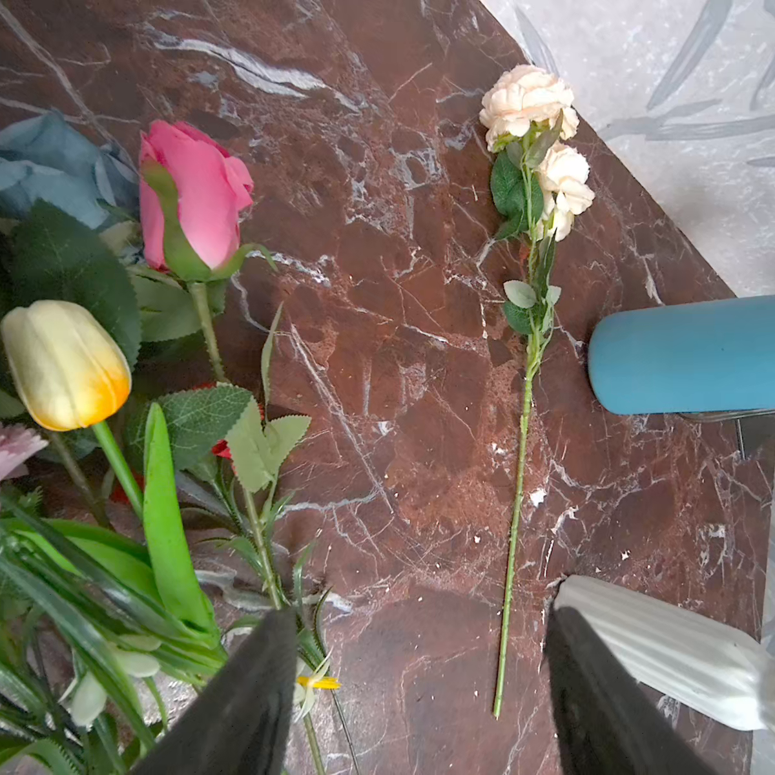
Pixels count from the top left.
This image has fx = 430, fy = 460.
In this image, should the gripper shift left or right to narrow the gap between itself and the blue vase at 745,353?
right
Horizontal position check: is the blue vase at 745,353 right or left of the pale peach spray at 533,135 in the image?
right
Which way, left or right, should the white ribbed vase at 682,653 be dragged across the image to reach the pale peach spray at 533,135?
left
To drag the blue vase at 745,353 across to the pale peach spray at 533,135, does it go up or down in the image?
up
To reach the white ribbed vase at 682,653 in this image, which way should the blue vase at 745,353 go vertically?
down
